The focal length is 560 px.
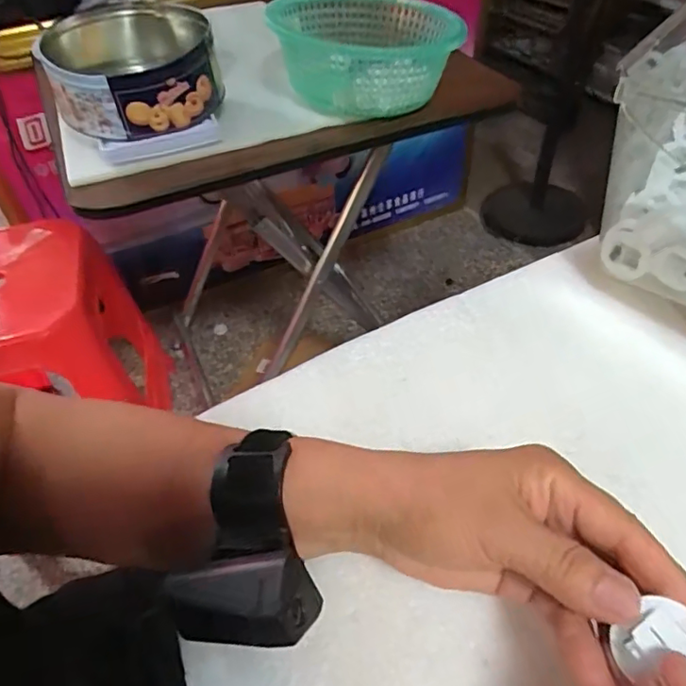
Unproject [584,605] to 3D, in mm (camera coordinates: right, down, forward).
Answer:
(91, 99, 211)

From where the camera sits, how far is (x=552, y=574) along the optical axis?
0.22 metres

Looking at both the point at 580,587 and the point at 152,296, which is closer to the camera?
the point at 580,587

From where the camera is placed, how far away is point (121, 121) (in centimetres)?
61.2

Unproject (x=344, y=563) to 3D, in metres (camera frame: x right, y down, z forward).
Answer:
(0.001, 0.114, 0.292)

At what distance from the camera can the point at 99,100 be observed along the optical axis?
590 mm

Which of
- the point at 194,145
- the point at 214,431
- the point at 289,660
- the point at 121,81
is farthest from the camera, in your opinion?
the point at 194,145

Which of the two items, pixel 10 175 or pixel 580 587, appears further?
pixel 10 175

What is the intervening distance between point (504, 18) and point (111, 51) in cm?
191.3

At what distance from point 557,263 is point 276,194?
3.569 feet

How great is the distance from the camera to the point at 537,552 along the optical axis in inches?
8.67

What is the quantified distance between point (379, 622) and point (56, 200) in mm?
1165

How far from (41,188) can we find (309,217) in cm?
65.0

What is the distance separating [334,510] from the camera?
0.870 feet

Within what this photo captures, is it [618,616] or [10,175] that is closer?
[618,616]

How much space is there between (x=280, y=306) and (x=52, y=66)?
0.98m

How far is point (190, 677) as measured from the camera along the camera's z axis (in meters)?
0.28

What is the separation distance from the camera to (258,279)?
154.1 cm

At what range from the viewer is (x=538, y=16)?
210.9 cm

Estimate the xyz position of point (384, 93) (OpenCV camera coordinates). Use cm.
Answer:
(5.0, -29.7, 66.3)

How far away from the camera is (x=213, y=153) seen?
0.66 m

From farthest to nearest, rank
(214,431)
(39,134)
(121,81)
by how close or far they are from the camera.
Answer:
1. (39,134)
2. (121,81)
3. (214,431)

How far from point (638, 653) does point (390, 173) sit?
1510 mm
